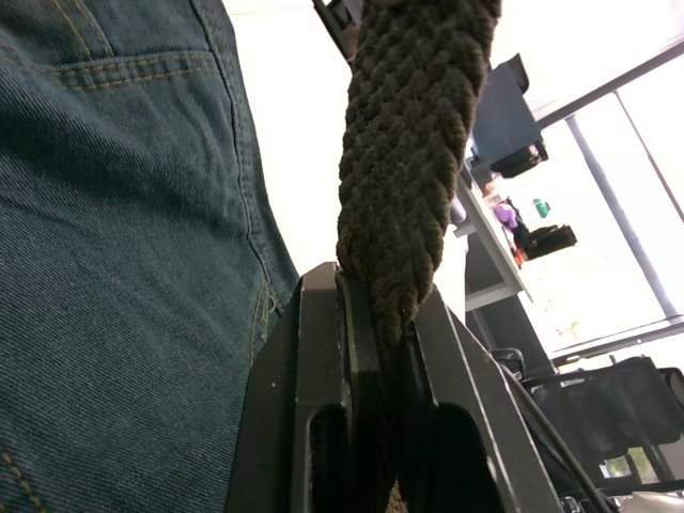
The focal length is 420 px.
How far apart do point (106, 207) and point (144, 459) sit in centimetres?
9.5

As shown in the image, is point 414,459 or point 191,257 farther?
point 191,257

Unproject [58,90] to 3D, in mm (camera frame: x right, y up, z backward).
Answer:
(-105, 63, -157)

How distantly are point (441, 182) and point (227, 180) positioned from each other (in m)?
0.18

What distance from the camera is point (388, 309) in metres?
0.07

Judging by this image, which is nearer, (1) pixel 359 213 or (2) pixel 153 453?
(1) pixel 359 213

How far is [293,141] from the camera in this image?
333mm

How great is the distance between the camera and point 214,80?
0.24 m

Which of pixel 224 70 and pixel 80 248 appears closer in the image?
pixel 80 248

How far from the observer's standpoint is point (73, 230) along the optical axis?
15.5cm

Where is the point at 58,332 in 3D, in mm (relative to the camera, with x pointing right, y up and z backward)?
(-91, -25, -136)

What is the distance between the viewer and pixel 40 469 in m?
0.12

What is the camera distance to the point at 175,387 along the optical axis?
15.9 centimetres

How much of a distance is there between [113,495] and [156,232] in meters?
0.10

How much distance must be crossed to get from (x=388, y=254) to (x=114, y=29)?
19.6 centimetres

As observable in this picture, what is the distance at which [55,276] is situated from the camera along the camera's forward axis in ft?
0.47

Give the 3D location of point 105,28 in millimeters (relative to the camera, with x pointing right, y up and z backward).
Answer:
(-105, 102, -187)

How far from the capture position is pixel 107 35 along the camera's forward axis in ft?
0.61

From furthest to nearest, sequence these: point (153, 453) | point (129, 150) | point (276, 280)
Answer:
point (276, 280) → point (129, 150) → point (153, 453)

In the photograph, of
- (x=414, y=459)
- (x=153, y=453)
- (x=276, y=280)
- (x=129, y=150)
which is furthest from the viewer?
(x=276, y=280)

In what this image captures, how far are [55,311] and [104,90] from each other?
0.10 metres

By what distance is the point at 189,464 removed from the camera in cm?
14.9

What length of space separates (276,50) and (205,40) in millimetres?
150
